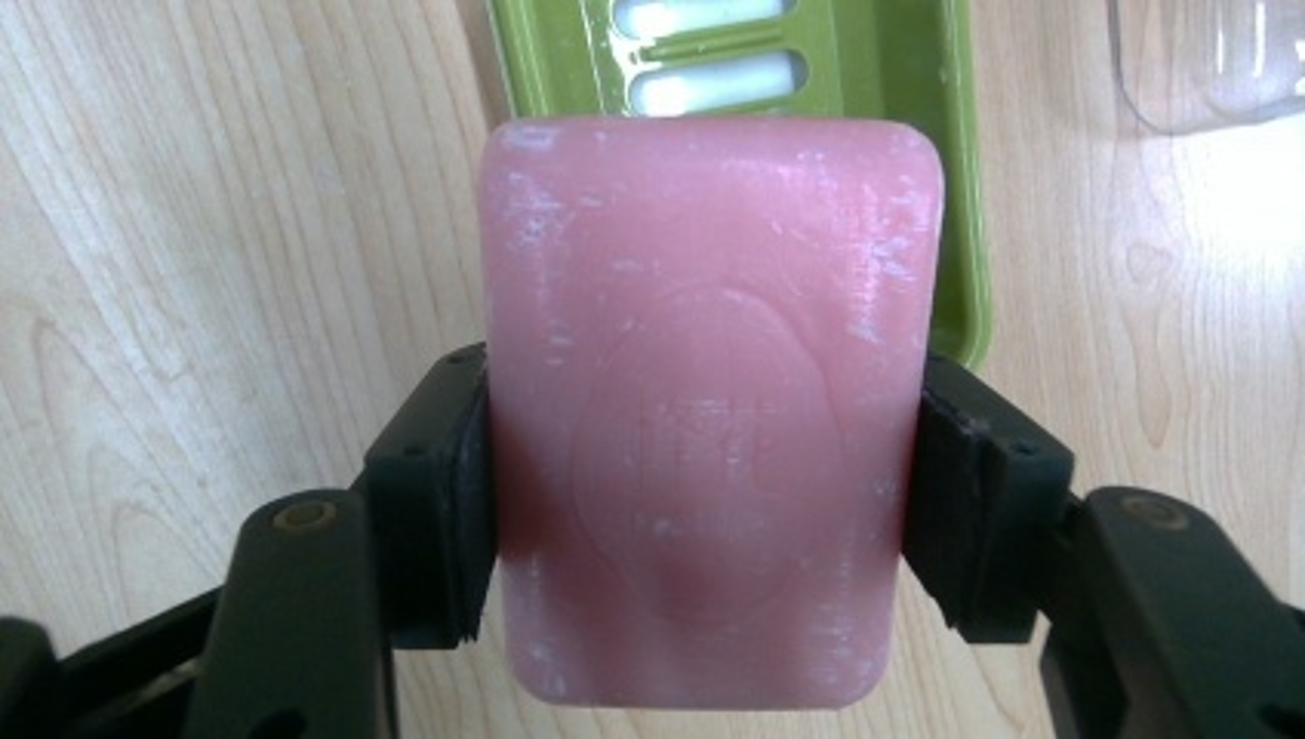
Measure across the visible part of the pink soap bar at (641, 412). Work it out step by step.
Real span: about 4.2 cm
Edges: (493, 412), (915, 412)
Span in pixels = 915 - 493 = 422 px
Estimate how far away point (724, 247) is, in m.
0.06
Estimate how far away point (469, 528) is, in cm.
6.7
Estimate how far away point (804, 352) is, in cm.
6.2
